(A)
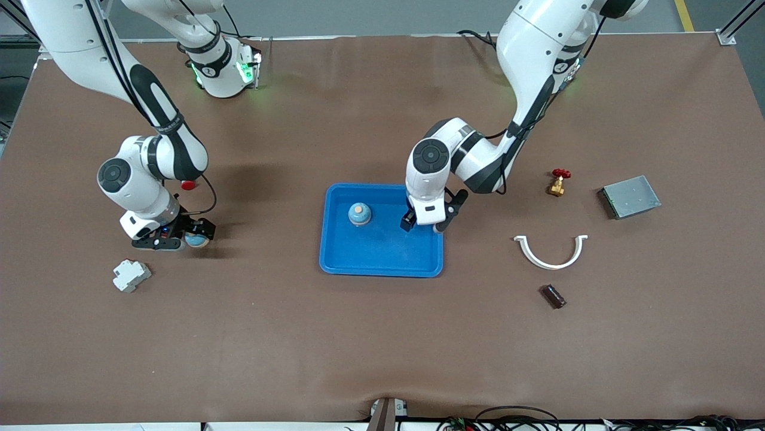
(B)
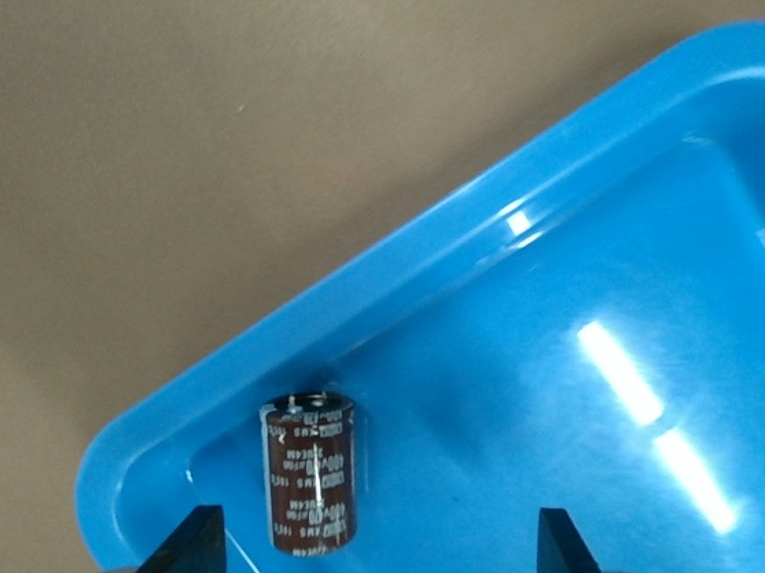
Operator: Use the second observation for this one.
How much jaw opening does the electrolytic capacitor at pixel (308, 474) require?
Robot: 2.7 cm
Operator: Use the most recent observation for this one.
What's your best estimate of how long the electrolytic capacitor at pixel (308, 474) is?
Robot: 5.1 cm
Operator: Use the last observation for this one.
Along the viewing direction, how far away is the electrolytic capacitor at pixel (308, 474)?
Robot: 16.3 cm
